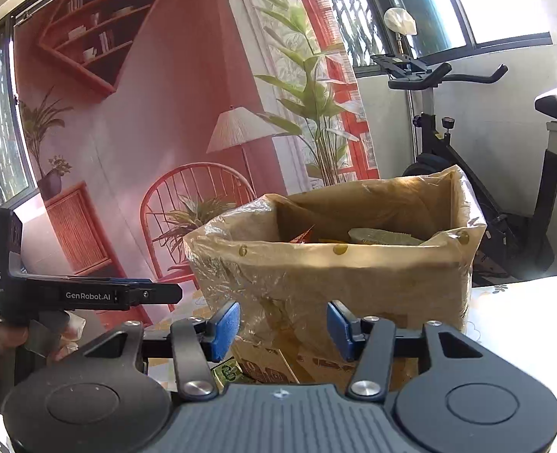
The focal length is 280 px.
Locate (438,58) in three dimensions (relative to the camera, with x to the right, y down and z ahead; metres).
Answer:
(0.792, -0.847, 1.075)

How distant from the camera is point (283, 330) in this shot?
265 millimetres

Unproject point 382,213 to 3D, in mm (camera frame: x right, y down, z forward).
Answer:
(141, -19, 372)

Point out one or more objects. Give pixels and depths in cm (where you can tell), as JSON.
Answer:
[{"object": "black exercise bike", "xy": [471, 167]}, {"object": "grey-green packet", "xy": [383, 236]}, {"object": "green wrapper", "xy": [227, 372], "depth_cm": 38.1}]

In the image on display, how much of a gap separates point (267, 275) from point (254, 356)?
5.85 inches

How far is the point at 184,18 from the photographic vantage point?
736 millimetres

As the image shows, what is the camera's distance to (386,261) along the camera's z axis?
0.577 ft

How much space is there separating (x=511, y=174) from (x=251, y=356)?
1206mm

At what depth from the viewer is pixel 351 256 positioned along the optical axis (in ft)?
0.623

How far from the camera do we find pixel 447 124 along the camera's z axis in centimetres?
89.6

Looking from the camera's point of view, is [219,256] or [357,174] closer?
[219,256]

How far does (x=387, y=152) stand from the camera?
137.8 centimetres

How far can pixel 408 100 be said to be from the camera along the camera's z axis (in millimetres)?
1304

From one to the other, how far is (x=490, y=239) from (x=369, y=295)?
73.2 cm

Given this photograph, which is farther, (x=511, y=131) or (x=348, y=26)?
(x=348, y=26)

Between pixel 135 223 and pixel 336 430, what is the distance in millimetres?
955

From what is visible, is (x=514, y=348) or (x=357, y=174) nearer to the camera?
(x=514, y=348)

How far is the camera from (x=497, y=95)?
2.655 ft
